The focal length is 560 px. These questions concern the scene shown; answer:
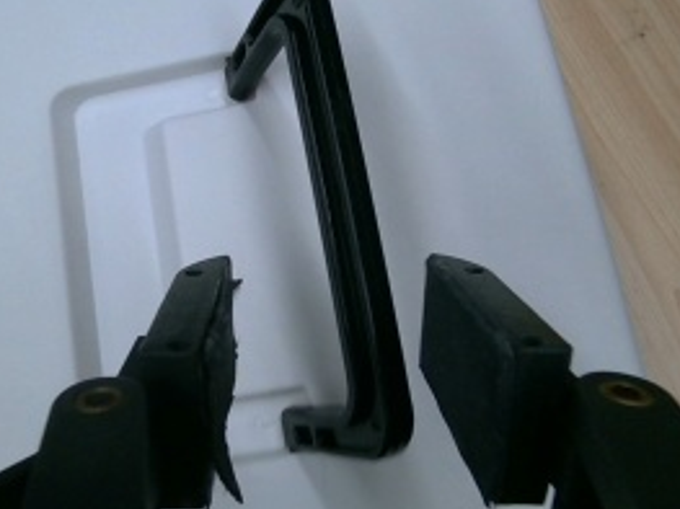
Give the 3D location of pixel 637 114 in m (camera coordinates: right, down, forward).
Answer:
(0.156, -0.074, 0.314)

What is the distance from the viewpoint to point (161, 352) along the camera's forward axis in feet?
0.246

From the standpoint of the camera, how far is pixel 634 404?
7.4 cm

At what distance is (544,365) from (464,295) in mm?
19

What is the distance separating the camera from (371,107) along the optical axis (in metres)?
0.238

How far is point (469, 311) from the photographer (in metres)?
0.089

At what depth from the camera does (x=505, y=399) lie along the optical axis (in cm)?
7.9

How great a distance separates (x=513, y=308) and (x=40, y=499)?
0.068 meters

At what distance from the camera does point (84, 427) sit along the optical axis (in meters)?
0.064

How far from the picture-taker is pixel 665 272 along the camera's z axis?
0.980ft

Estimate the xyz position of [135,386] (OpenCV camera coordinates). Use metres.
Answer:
(-0.027, 0.017, 0.072)

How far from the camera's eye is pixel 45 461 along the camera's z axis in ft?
0.193

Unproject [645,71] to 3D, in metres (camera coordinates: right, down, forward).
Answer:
(0.162, -0.099, 0.319)

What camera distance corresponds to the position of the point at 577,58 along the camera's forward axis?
0.320m

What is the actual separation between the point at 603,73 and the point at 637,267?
4.19 inches
